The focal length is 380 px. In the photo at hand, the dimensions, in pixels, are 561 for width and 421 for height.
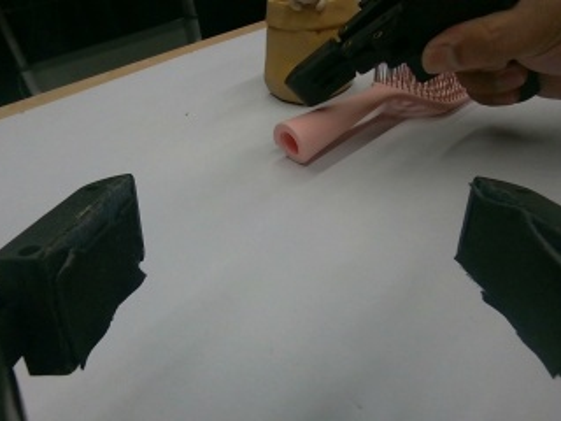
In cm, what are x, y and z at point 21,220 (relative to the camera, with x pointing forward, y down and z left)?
(23.2, 0.6, 16.1)

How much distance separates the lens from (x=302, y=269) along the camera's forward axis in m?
0.186

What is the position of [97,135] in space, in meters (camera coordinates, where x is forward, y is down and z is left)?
(0.315, -0.062, 0.153)

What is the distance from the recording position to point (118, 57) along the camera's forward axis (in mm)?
1654

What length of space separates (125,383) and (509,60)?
240 mm

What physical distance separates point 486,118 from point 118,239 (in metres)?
0.289

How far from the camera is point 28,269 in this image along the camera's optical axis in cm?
6.4

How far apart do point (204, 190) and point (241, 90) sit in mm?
161

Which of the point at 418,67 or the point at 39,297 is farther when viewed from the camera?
the point at 418,67

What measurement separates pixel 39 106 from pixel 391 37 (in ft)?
1.150

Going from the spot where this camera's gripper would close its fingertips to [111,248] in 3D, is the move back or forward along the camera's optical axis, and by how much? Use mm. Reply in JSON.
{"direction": "back", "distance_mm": 28}

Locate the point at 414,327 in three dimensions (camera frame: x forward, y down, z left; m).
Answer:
(0.157, 0.048, -0.055)

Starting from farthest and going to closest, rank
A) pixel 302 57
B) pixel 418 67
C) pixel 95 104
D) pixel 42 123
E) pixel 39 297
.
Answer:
pixel 95 104, pixel 42 123, pixel 302 57, pixel 418 67, pixel 39 297

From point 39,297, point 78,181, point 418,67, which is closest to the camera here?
point 39,297

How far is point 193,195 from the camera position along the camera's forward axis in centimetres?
23.9

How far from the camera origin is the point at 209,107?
0.341m

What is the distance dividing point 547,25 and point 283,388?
208 millimetres

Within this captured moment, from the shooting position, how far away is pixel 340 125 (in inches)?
10.24

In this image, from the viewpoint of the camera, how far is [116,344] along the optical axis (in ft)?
0.525

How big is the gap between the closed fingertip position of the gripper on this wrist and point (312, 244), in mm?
88

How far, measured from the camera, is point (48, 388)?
14.7 cm

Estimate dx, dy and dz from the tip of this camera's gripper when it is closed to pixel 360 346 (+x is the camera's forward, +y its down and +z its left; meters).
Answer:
(0.041, 0.052, -0.024)

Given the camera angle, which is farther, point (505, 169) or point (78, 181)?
point (78, 181)

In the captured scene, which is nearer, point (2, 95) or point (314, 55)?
point (314, 55)

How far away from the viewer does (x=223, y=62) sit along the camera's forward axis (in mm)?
436

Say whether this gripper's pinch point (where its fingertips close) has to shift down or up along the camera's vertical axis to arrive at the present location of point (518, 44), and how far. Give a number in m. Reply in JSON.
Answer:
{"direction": "up", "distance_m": 0.085}
